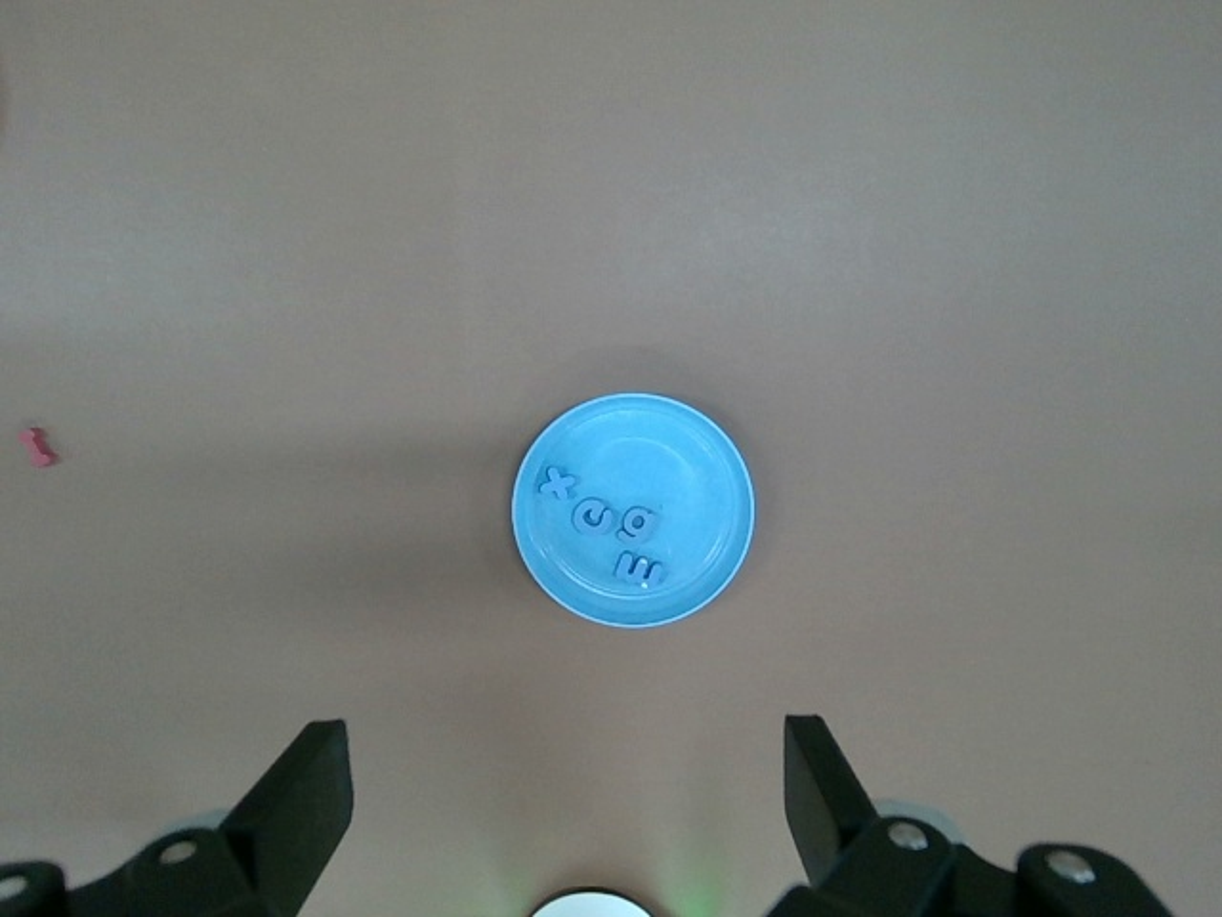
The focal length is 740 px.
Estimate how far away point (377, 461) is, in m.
0.626
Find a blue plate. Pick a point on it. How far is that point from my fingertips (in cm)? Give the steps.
Where the fingertips would meet: at (566, 730), depth ≈ 16.4 cm
Blue plate: at (634, 501), depth ≈ 62.3 cm
Ahead = object depth - fingertip depth = 62.3 - 16.4 = 45.9 cm
Right of the fingertips ≈ 2.7 cm
Down from the fingertips ≈ -2.6 cm
Total distance = sqrt(ahead^2 + right^2 + down^2) = sqrt(45.9^2 + 2.7^2 + (-2.6)^2) = 46.1 cm
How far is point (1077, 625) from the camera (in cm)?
63.7
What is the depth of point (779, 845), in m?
0.684
